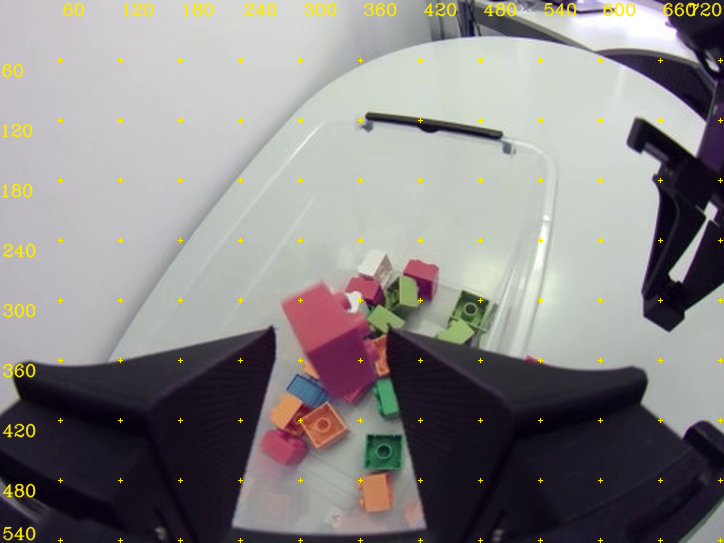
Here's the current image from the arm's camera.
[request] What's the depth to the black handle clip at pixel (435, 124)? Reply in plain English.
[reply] Its depth is about 22.3 cm.
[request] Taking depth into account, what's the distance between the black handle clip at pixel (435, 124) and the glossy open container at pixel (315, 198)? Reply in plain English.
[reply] I get 11.3 cm.
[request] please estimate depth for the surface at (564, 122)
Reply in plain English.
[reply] It's roughly 46.5 cm from the lens.
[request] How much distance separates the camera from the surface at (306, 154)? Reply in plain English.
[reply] It's about 25.0 cm away.
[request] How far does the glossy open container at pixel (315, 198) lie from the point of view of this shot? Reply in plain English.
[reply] Estimated at 27.3 cm.
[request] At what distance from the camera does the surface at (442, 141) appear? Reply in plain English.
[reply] It's 23.1 cm away.
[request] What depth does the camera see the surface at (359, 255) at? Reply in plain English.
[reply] The depth is 36.5 cm.
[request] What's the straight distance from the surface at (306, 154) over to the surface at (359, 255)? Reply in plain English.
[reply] Somewhere around 14.2 cm.
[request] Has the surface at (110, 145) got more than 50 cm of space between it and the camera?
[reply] Nope.
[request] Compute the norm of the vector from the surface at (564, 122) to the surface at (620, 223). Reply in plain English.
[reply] The distance is about 22.2 cm.
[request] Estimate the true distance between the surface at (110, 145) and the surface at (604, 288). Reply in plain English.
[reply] I get 61.9 cm.
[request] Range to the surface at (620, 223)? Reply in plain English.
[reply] About 34.6 cm from the camera.
